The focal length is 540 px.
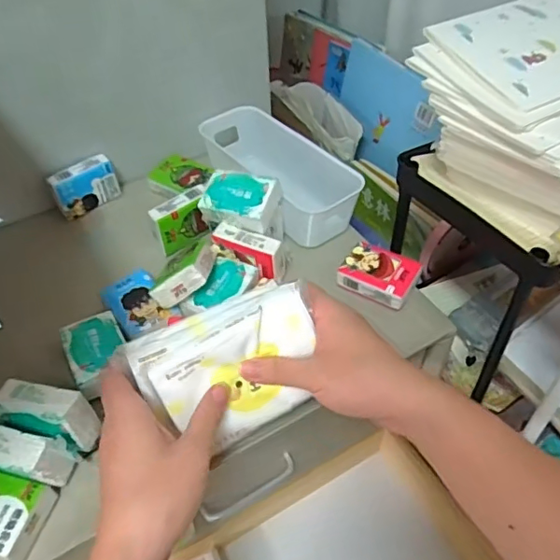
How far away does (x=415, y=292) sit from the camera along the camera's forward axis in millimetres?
565

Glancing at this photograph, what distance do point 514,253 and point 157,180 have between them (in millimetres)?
426

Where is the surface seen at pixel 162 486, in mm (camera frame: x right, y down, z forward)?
(-71, 125, 330)

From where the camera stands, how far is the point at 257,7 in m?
0.673

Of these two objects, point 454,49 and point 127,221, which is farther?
point 127,221

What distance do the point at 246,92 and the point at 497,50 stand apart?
1.077 ft

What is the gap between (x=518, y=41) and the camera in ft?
1.664

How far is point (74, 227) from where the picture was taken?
66.1cm

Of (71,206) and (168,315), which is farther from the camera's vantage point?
(71,206)

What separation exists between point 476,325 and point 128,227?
17.77 inches

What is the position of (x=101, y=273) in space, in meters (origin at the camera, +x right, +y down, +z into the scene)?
(-0.217, -0.009, 0.660)

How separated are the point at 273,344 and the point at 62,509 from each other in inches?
8.43

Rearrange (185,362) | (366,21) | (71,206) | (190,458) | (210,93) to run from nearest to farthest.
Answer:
(190,458) < (185,362) < (71,206) < (210,93) < (366,21)

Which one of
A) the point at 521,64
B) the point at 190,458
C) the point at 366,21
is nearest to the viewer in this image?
the point at 190,458

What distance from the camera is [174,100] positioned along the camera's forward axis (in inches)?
27.82

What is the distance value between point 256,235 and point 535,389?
33.6 centimetres

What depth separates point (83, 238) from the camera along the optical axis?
2.174 ft

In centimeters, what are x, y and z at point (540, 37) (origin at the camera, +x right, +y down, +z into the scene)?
(24.6, -22.8, 51.2)

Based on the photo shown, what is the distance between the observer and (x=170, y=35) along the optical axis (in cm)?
67.6

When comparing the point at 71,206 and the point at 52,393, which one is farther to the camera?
the point at 71,206

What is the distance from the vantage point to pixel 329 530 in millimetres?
686

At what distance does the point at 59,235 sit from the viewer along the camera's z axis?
0.649 m

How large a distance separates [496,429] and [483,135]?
0.879ft
